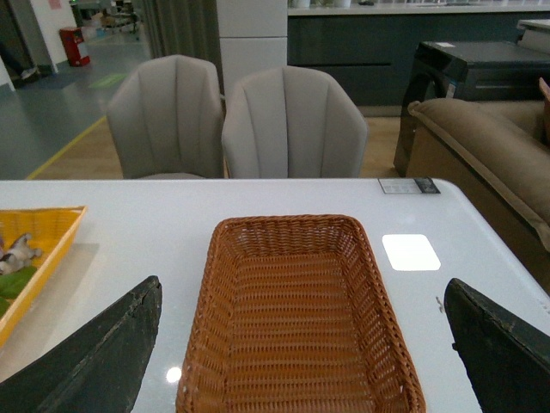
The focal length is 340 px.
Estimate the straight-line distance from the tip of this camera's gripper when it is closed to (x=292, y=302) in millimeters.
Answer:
423

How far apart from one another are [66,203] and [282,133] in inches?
26.27

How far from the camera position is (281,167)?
1.19 meters

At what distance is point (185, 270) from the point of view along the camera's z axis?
1.909 feet

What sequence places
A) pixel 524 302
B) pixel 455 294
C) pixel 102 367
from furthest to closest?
pixel 524 302, pixel 455 294, pixel 102 367

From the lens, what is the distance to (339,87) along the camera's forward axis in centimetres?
107.6

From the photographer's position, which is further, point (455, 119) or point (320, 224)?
point (455, 119)

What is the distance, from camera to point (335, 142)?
1.09 m

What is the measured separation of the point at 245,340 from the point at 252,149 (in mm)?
757

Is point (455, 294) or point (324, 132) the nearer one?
point (455, 294)

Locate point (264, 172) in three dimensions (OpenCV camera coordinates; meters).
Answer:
(-0.036, -0.129, 1.176)

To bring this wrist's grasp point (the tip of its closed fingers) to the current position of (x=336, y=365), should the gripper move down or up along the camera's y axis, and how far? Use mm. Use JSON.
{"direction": "down", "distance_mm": 170}

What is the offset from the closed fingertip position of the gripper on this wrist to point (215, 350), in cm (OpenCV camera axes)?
(-8.0, 14.9, 31.5)

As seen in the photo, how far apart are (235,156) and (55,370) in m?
1.01

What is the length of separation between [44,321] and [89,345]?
1.783 feet

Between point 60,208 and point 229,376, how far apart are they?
0.46m

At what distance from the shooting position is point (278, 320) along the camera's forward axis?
0.48 meters

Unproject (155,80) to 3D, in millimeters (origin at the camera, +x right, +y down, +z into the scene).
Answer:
(-466, -508, 1333)

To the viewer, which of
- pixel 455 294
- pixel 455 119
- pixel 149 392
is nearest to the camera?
pixel 455 294

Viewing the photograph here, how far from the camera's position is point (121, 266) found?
59.8 cm

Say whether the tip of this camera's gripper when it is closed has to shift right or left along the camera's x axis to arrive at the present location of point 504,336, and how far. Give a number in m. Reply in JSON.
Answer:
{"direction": "right", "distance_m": 0.044}

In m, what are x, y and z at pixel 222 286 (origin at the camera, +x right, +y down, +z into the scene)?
(-0.076, 0.109, 0.492)

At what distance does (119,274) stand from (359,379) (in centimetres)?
41.8

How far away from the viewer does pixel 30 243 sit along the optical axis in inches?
24.70

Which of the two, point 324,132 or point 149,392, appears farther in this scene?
point 324,132

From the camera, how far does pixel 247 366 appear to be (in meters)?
0.42

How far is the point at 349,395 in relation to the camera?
39.2 centimetres
